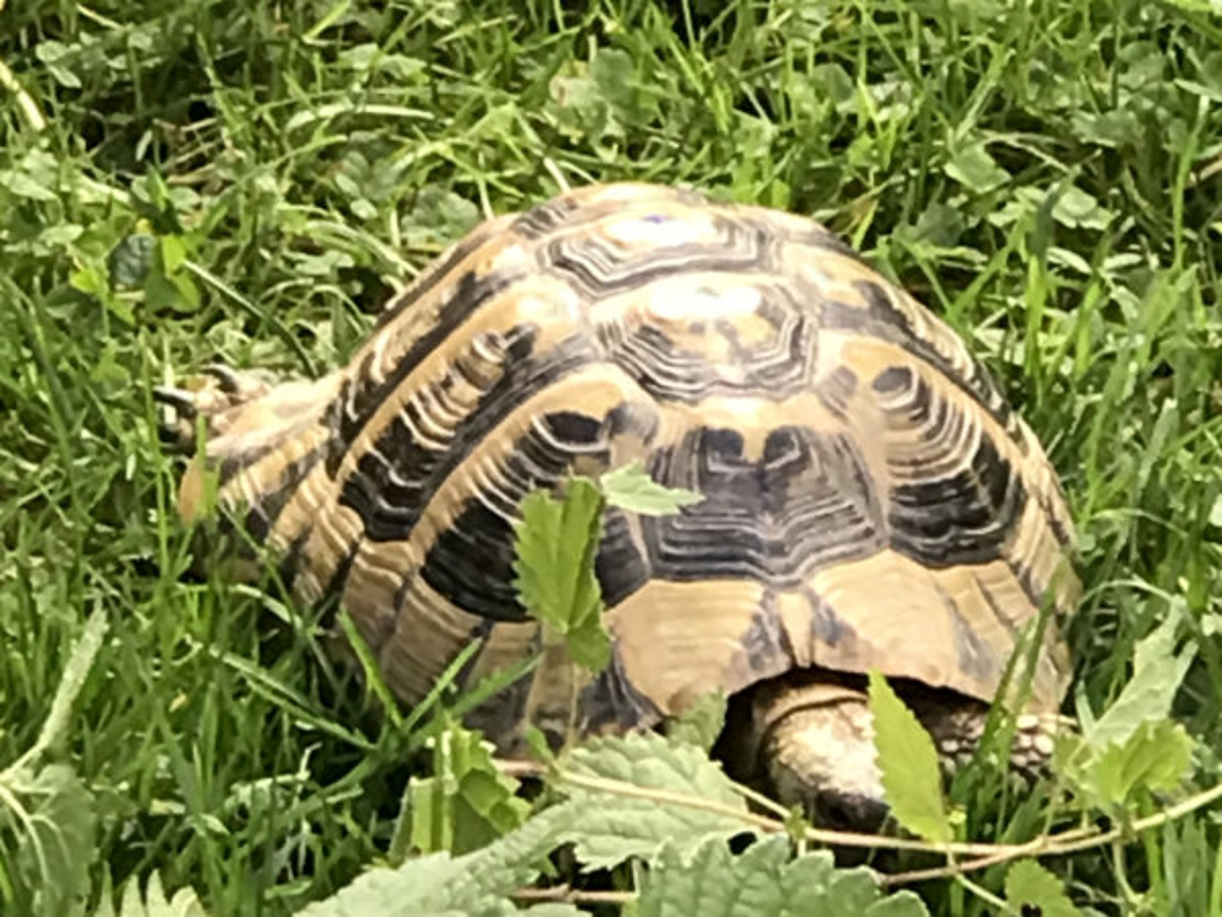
(1) Give the depth of the tortoise shell relative to the camera. In centimetres, please. Format: JSON
Solution: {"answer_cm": 61.4}
(2) Let me know the depth of the broad green leaf at (646, 799). In centimetres, please. Format: JSON
Solution: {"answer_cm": 52.1}
